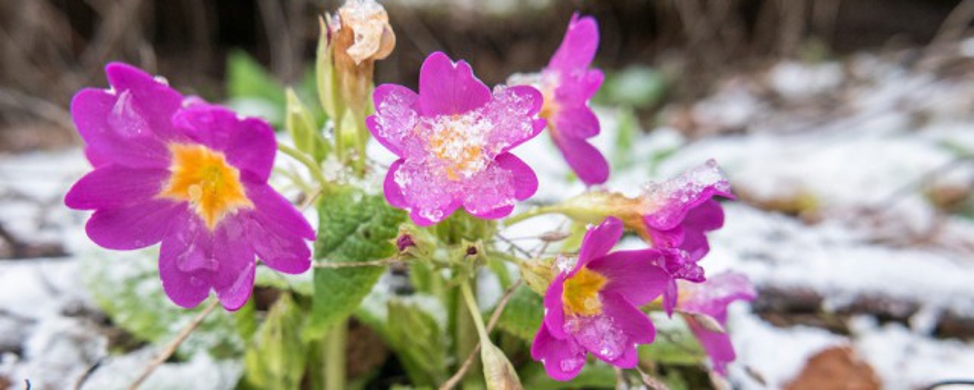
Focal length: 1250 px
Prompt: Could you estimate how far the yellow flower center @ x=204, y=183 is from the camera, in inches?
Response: 5.4 inches.

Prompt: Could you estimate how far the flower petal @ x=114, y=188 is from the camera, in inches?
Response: 5.3 inches.

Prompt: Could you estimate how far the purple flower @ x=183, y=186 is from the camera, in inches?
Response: 5.5 inches.

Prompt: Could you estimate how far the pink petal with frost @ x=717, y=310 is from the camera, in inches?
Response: 6.1 inches.

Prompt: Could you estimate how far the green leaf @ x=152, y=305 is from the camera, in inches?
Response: 6.7 inches.

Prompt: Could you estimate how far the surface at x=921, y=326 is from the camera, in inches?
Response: 8.1 inches.

